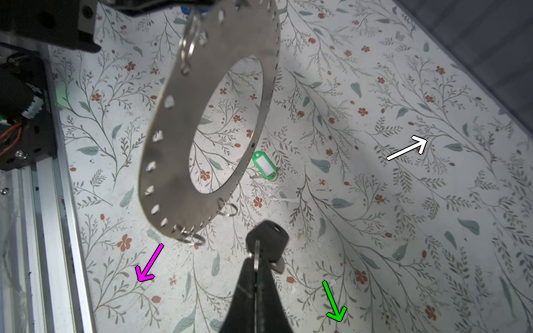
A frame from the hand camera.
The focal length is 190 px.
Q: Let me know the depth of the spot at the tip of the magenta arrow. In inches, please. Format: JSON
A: {"answer_in": 9.3}
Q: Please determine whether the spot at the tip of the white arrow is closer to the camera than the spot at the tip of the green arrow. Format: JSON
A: {"answer": false}
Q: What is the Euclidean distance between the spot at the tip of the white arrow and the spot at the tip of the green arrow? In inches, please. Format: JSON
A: {"answer_in": 11.5}
